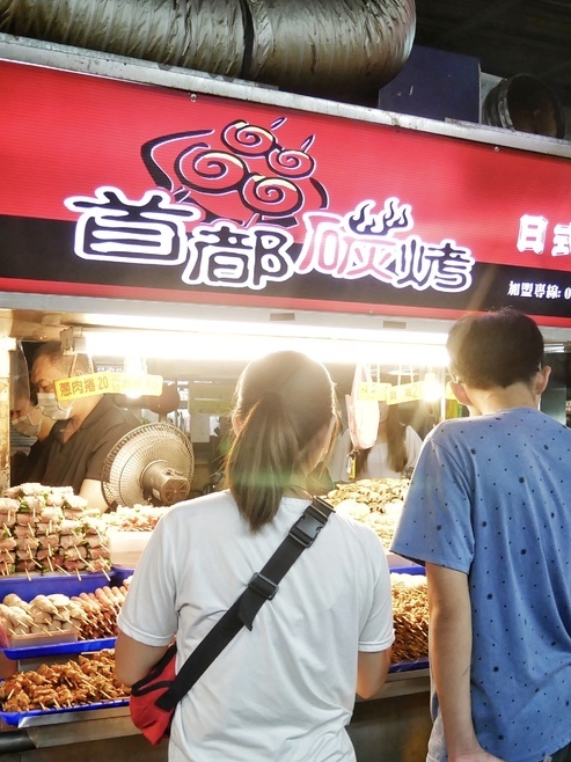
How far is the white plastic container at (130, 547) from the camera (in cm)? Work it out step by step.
Opposite edges: (108, 535), (151, 535)
True size ≈ 24.2 cm
Apparent size = 151 - 108 = 43 px
Focal length ≈ 830 px
Depth = focal length × true size / apparent size = 830 × 24.2 / 43 = 467.1 cm
